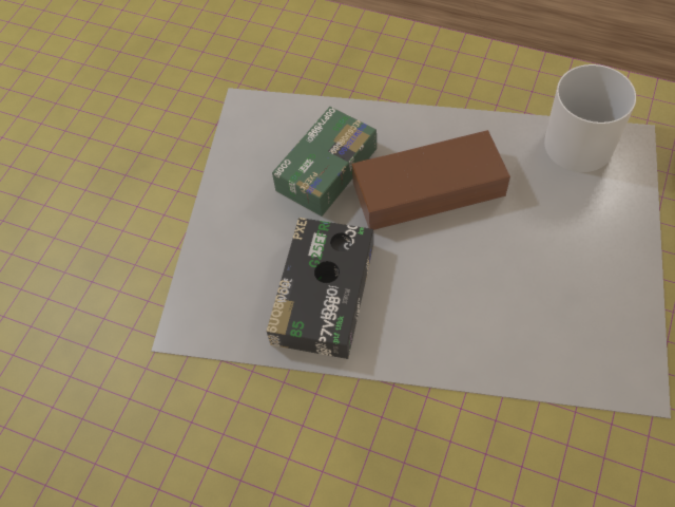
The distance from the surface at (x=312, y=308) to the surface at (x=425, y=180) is 5.2 inches.
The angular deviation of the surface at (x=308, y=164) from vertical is 90°.
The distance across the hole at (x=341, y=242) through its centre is 0.6 inches.
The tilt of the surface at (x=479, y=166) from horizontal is 0°.
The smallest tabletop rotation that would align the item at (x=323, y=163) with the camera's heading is 39°.
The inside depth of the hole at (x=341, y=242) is 0.3 inches.
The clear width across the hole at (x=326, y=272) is 0.7 inches.
